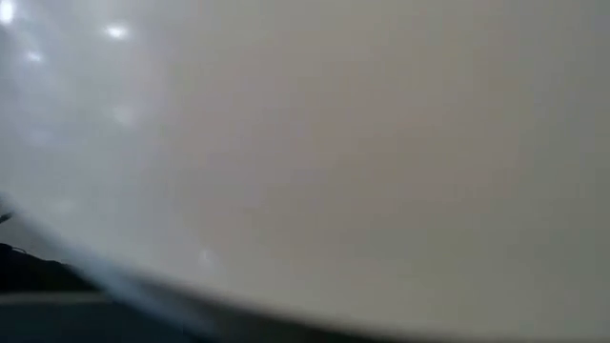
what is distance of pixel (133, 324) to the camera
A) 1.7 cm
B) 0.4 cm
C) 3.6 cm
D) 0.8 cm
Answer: C
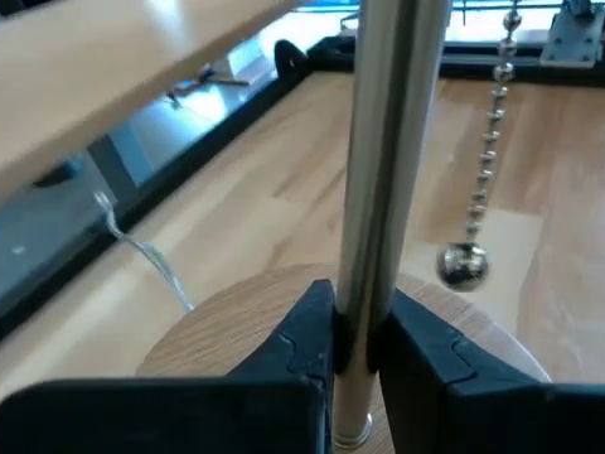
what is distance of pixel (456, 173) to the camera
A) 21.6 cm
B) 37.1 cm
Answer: B
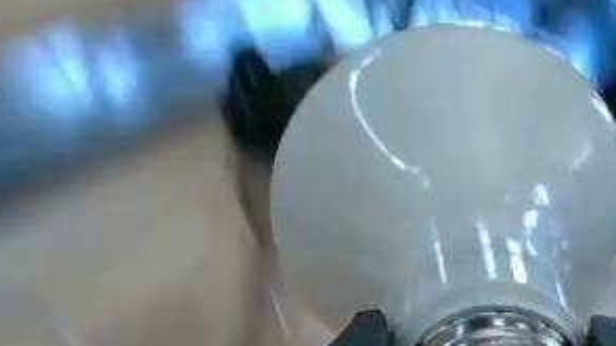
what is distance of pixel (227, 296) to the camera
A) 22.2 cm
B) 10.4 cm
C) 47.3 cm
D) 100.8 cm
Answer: C
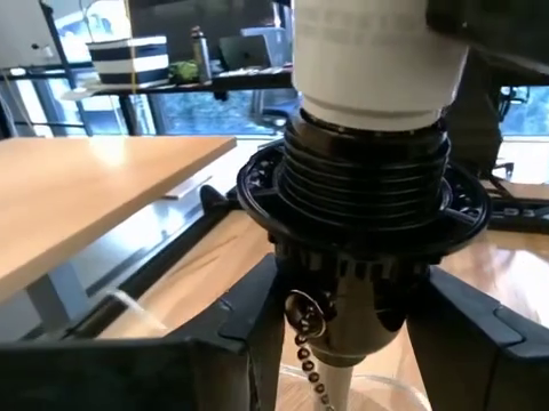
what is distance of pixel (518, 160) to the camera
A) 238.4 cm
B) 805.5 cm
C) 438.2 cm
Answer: A
